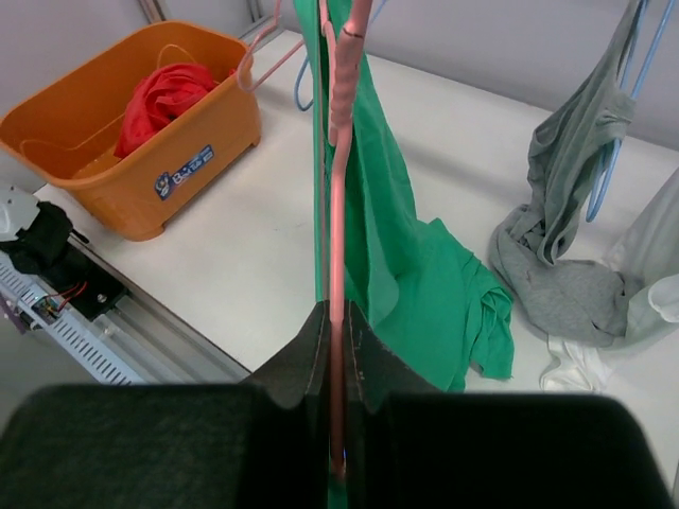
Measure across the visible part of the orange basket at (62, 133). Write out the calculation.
Real span ≈ 29.7 cm
Edges: (91, 60), (206, 183)
Span in the image = √((206 − 91)² + (183 − 60)²) = 168 px
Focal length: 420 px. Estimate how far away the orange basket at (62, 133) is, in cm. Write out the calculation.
Depth = focal length × real span ÷ span in the image = 420 × 29.7 ÷ 168 = 74.2 cm
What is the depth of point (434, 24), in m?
0.824
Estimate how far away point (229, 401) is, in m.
0.033
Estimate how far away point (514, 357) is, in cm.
53.8
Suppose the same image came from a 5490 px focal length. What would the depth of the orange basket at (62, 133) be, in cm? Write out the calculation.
Depth = focal length × real span ÷ span in the image = 5490 × 29.7 ÷ 168 = 970.6 cm
